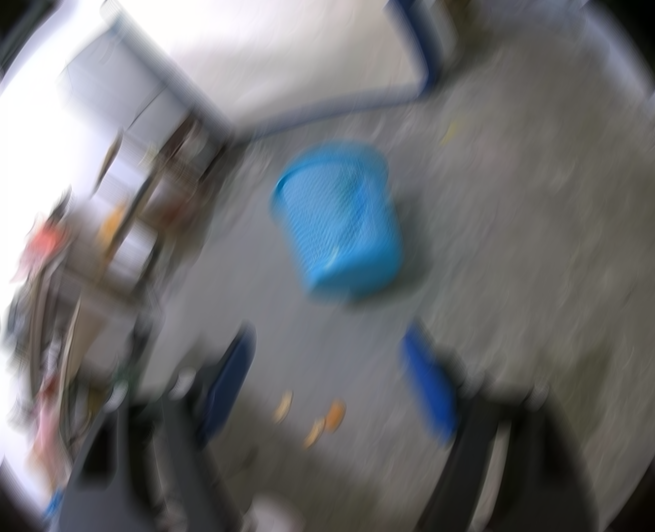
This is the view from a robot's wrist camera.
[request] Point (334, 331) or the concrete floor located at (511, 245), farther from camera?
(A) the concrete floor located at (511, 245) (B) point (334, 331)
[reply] B
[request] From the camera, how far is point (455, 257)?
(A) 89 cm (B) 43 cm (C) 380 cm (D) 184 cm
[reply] B
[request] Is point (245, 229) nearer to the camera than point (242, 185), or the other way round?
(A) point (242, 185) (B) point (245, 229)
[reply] B
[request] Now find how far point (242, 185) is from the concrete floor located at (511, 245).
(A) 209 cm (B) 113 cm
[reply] B
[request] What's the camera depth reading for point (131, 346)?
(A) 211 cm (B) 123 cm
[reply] B
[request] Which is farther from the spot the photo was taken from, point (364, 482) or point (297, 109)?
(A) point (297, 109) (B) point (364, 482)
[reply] A
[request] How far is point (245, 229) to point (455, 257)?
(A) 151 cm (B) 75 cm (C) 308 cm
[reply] B
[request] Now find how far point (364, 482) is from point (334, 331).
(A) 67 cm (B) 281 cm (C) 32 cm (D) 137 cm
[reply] C
